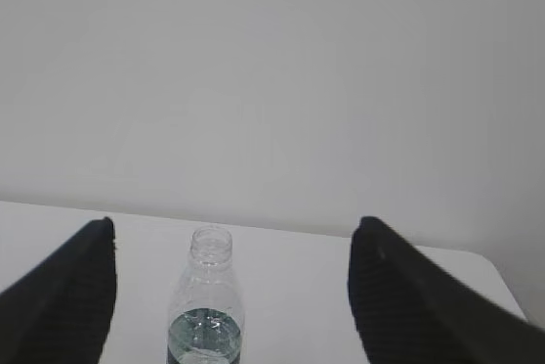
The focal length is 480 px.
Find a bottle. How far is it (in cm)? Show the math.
Position in the image: (207, 317)
Endpoints: (170, 305), (242, 307)
Size in the image = sqrt((242 - 170)^2 + (307 - 305)^2) = 72 px
Real size: about 5.3 cm
Depth = focal length * real size / size in the image = 480 * 5.3 / 72 = 35.3 cm
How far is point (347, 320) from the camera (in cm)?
50.3
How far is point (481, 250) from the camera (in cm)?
64.4
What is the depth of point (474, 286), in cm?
56.6
